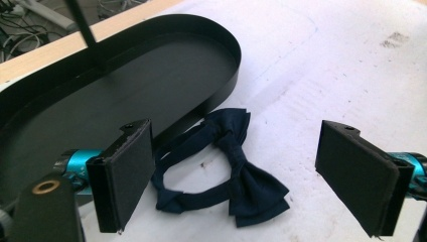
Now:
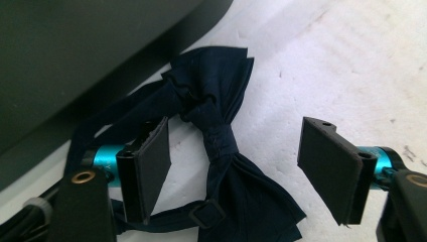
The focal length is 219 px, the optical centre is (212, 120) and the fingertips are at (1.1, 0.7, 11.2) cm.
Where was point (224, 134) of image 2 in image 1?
[239, 150]
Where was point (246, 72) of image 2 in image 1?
[246, 119]
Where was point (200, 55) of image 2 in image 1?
[221, 112]
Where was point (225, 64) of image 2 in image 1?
[235, 116]
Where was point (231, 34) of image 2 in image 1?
[235, 103]
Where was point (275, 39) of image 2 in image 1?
[261, 104]
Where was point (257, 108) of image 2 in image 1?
[255, 140]
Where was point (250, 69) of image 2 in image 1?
[249, 118]
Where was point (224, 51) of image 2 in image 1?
[233, 110]
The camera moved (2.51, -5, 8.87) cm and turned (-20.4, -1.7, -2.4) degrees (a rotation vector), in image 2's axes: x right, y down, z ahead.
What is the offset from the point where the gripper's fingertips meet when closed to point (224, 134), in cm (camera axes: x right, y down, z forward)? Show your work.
Same point in image 1: (239, 150)
Lens distortion: small
Without the rotation = (239, 150) rotated by (20.4, 1.7, 2.4) degrees = (246, 72)
Parallax in y = 72 - 134 = -62 px
Pixels from centre = 72 - 120 = -48 px
Depth = (focal length × move down - pixels from centre × move ahead) / parallax = (219 × (-5) - (-48) × 8.87) / (-62) = (-1095 - (-425.76)) / (-62) = -669.24 / (-62) = 10.8 cm
Right of the camera = (x - centre x) × depth / focal length = (224 - 212) × 10.8 / 219 = 0.6 cm
Down from the camera = (y - centre y) × depth / focal length = (134 - 120) × 10.8 / 219 = 0.7 cm
From the fingertips = (right, down, depth) - fingertips = (0.6, 0.7, 10.8) - (1.1, 0.7, 11.2) = (-0.5, 0.0, -0.4) cm
Would the fingertips close on that exact spot? yes
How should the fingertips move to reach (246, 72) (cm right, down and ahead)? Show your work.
Same point in image 1: (246, 119)
Lens distortion: small
Without the rotation = (246, 119) rotated by (20.4, 1.7, 2.4) degrees = (257, 39)
Parallax in y = 39 - 72 = -33 px
Pixels from centre = 39 - 120 = -81 px
Depth = (focal length × move down - pixels from centre × move ahead) / parallax = (219 × (-5) - (-81) × 8.87) / (-33) = (-1095 - (-718.47)) / (-33) = -376.53 / (-33) = 11.4 cm
Right of the camera = (x - centre x) × depth / focal length = (246 - 212) × 11.4 / 219 = 1.8 cm
Down from the camera = (y - centre y) × depth / focal length = (72 - 120) × 11.4 / 219 = -2.5 cm
From the fingertips = (right, down, depth) - fingertips = (1.8, -2.5, 11.4) - (1.1, 0.7, 11.2) = (0.7, -3.2, 0.2) cm
Would the fingertips close on that exact spot? no
